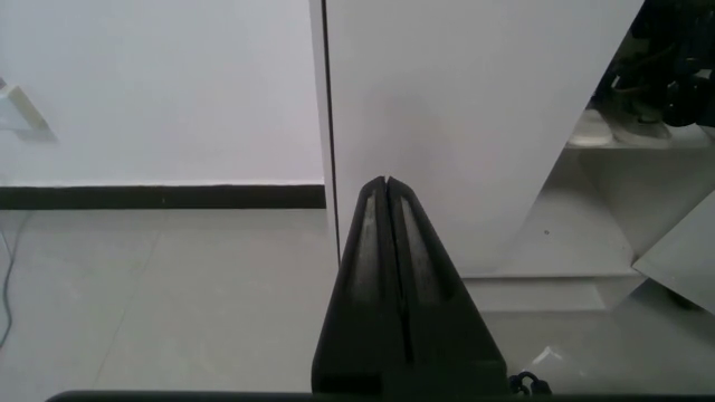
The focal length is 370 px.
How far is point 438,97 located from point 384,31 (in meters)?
0.063

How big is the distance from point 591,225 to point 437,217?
0.929 feet

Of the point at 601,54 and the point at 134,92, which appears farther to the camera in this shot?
the point at 134,92

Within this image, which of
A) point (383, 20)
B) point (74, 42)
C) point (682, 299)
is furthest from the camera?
point (682, 299)

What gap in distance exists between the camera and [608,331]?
0.532 m

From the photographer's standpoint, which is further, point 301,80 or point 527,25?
point 301,80

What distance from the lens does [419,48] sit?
0.237m

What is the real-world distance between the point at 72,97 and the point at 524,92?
1.880ft

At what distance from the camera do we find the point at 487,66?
9.69 inches

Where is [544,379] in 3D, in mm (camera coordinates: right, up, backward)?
(259, -239, -492)

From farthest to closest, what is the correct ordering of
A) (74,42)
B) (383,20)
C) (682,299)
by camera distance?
(682,299), (74,42), (383,20)

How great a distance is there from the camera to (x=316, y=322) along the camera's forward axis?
532mm

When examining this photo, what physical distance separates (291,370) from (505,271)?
1.022 ft

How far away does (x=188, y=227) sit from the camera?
62.7 centimetres

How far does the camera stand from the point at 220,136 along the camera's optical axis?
54.5 cm

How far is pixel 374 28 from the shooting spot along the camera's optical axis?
8.90 inches

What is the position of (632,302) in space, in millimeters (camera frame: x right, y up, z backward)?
(435, -153, -562)

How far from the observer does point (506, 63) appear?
24.5 centimetres

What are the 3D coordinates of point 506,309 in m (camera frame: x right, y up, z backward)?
(0.226, -0.158, -0.543)

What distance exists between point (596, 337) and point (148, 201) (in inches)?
29.21

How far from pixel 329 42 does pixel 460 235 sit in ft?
0.795

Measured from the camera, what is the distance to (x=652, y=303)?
56.0 centimetres
